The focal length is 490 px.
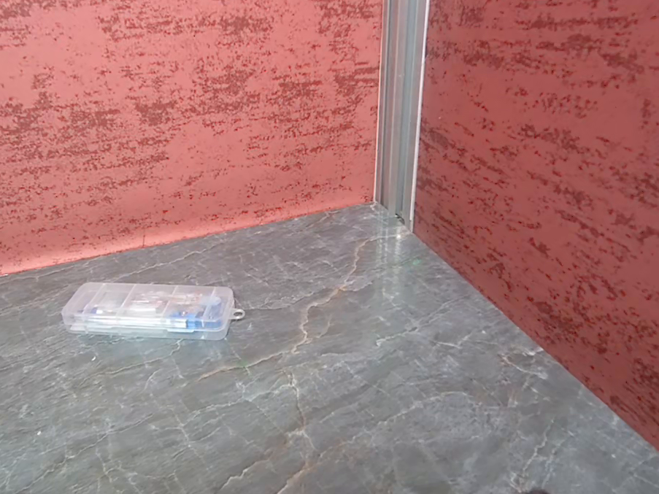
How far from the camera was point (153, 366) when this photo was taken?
32.5cm

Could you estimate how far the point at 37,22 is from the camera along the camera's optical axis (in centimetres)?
37.2

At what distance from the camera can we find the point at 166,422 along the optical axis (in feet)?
0.938

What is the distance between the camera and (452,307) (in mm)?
384

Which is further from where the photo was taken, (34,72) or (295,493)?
(34,72)

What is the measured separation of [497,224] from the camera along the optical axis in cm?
44.5

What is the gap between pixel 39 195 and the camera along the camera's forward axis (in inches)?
16.84

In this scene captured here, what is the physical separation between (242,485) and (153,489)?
0.047m

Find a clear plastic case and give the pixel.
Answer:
(149, 309)

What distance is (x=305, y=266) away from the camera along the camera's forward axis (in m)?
0.432

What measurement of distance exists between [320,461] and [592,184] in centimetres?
24.2

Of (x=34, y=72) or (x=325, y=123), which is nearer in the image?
(x=34, y=72)

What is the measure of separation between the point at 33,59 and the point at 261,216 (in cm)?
25.5

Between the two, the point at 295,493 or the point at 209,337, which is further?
the point at 209,337

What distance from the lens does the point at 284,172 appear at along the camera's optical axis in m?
0.522

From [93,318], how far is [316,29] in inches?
12.51

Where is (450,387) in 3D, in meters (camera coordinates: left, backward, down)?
(-0.073, -0.318, 0.081)

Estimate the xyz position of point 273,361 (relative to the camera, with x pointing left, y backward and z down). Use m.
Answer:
(0.040, -0.332, 0.072)
